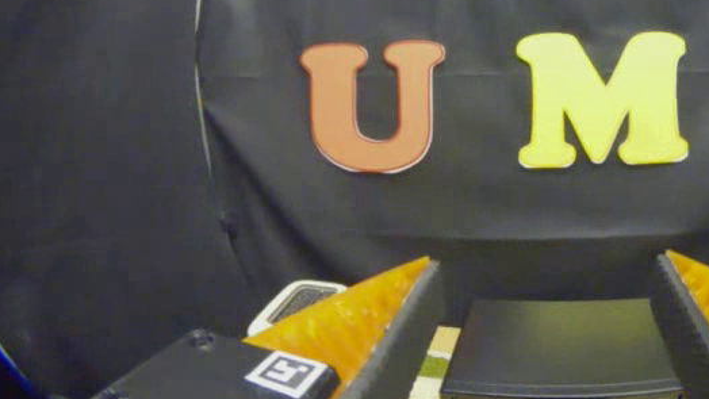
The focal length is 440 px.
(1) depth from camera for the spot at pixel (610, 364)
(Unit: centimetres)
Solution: about 42.5 cm
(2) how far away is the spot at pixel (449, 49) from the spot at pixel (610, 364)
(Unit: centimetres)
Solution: about 72.0 cm
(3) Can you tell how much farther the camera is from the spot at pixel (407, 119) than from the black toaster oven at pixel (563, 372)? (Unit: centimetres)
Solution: about 45.3 cm
